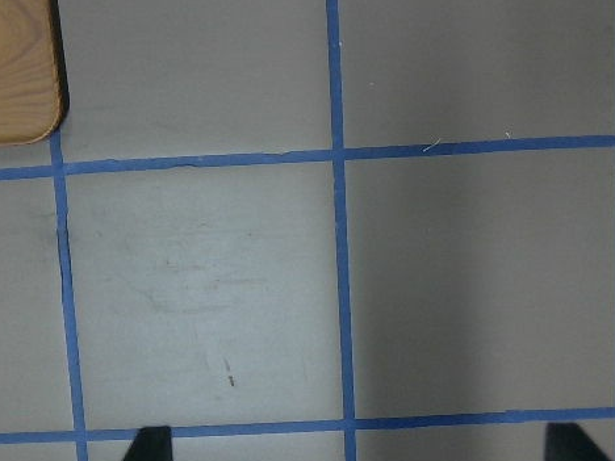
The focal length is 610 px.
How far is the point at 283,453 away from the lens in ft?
1.803

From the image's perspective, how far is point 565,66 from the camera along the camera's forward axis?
0.506 metres

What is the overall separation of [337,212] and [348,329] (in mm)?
104

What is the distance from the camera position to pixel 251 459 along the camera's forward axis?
55.1cm

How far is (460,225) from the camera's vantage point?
0.523m

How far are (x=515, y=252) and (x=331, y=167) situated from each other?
0.175 metres

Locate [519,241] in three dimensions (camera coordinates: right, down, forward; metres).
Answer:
(0.183, 0.009, 0.523)

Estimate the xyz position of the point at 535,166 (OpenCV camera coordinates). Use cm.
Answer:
(19.4, -5.5, 51.6)

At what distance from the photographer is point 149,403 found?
54.6cm

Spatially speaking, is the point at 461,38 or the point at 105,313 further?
the point at 105,313

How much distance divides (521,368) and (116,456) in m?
0.370

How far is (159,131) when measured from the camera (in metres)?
0.519

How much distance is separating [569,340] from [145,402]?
37.9 cm

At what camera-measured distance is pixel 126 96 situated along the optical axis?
1.692 feet

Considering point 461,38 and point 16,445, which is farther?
point 16,445

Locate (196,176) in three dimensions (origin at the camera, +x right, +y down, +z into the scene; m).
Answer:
(-0.096, -0.046, 0.522)

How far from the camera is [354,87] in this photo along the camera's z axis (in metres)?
0.512

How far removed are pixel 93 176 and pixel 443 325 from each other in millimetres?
330

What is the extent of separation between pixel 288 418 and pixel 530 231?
268 mm

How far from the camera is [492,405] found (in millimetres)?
541
